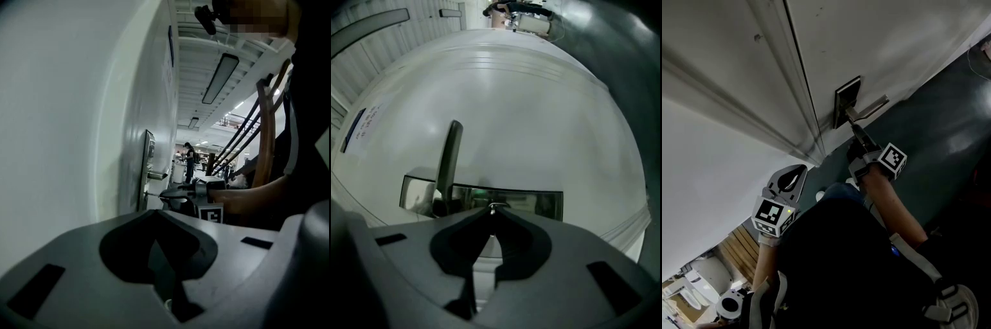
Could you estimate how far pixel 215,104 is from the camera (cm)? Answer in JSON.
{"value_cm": 227.5}
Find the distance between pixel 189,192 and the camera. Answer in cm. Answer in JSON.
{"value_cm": 26.2}
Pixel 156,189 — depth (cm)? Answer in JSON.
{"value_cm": 61.5}
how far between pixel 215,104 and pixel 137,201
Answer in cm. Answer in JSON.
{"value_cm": 303.7}
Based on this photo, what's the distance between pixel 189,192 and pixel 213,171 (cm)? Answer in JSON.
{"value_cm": 291.6}
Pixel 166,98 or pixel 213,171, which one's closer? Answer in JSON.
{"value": "pixel 166,98"}
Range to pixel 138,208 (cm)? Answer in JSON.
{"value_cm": 28.2}
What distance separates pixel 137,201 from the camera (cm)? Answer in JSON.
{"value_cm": 27.2}
